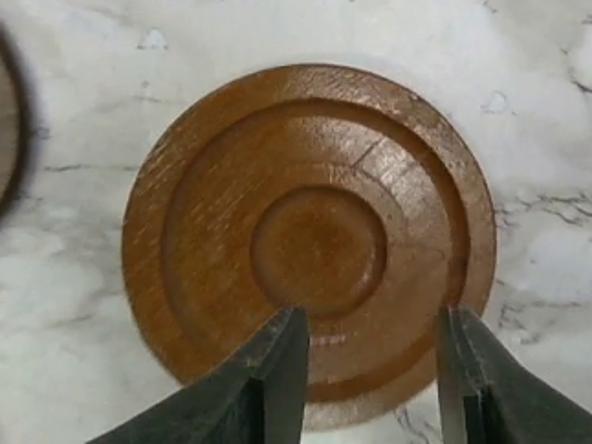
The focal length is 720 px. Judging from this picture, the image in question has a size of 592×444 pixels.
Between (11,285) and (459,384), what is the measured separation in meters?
0.159

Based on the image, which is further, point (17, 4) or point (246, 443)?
point (17, 4)

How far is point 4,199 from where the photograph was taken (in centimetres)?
21.2

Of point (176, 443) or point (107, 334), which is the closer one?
point (176, 443)

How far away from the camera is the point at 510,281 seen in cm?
22.8

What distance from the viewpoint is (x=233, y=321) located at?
21.7 centimetres

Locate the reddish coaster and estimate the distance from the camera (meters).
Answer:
(306, 219), 0.215 meters

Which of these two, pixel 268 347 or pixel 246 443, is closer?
pixel 246 443

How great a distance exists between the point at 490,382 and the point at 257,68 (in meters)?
0.140

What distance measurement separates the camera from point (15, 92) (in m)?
0.206

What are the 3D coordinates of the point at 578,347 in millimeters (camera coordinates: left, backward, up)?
(-95, -233, -43)

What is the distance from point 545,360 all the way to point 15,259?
0.548 feet

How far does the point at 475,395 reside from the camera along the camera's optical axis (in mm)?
92

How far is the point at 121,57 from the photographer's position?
0.695 feet

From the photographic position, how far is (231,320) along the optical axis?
0.712 ft

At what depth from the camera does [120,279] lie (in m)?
0.222

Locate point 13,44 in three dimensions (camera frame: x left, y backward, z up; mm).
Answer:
(76, -210, 48)

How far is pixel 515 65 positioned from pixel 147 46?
109mm
